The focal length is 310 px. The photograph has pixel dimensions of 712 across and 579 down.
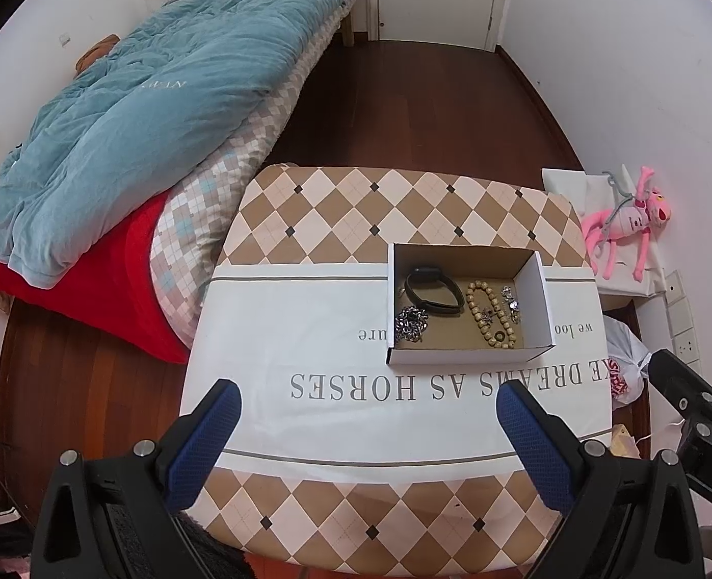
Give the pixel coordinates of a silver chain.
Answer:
(411,324)

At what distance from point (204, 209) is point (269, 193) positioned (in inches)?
4.44

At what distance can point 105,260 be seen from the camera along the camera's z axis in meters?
0.387

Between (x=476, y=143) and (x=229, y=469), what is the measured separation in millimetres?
1373

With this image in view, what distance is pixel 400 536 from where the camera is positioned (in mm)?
262

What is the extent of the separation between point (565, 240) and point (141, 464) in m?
0.540

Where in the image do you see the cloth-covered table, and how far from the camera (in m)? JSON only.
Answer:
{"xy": [314, 342], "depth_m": 0.368}

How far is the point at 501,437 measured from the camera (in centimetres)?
30.3

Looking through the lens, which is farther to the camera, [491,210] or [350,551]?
[491,210]

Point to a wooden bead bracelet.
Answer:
(492, 314)

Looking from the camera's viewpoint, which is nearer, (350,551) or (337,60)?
(350,551)

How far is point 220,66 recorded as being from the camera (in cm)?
44.2

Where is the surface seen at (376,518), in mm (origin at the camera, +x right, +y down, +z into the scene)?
(20, 249, 274)

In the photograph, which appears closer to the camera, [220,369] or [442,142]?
[220,369]

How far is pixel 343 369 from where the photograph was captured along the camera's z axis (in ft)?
1.155

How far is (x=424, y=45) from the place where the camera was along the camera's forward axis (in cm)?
168.9

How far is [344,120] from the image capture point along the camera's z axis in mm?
1257

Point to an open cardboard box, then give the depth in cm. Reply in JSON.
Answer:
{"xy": [541, 291], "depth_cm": 31.0}

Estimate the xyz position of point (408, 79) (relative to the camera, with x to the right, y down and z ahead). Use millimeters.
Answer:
(279, -1153, 1426)

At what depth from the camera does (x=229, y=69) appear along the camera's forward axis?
450 millimetres

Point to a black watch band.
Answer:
(433, 291)

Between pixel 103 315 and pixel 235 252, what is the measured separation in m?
0.396

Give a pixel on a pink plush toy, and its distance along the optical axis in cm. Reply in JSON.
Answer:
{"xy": [630, 222], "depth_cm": 61.7}
